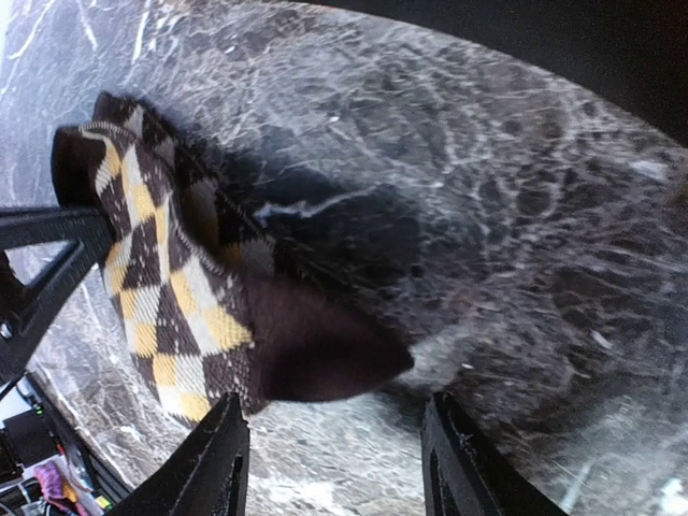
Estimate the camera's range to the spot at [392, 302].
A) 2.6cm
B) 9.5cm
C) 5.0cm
B)

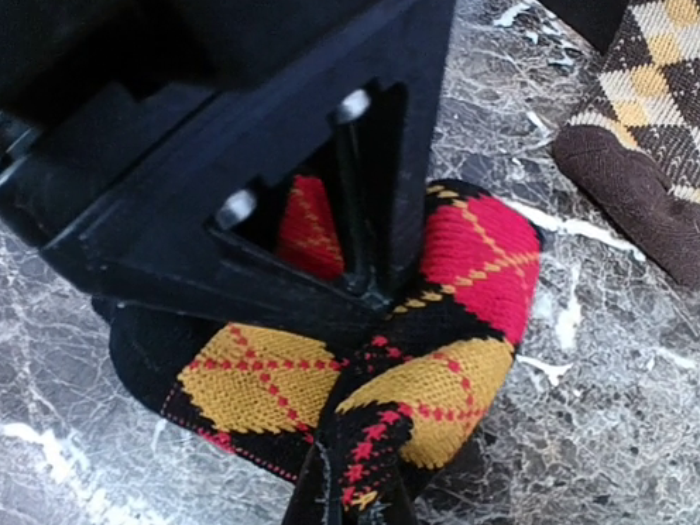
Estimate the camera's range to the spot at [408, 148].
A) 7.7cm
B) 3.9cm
A)

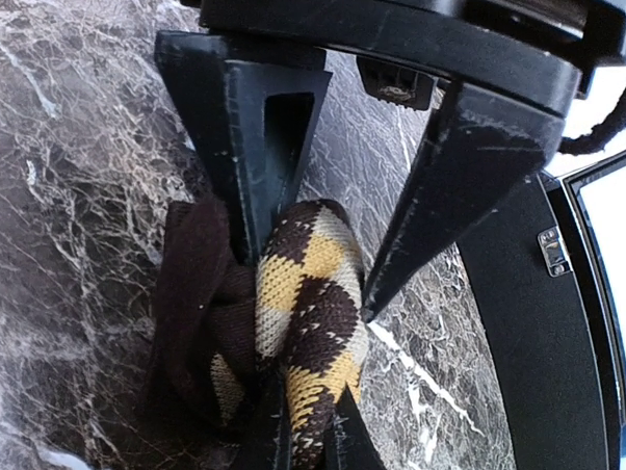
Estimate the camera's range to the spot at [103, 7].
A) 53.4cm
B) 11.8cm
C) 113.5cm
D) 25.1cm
B)

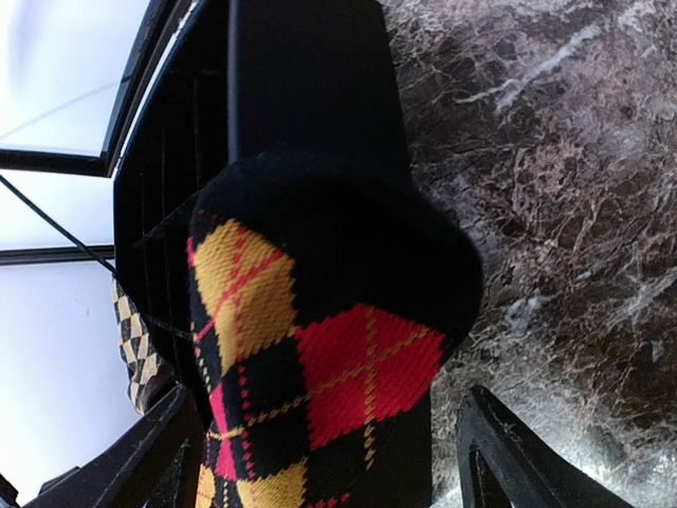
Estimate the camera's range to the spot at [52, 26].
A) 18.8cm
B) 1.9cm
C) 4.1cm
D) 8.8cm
A)

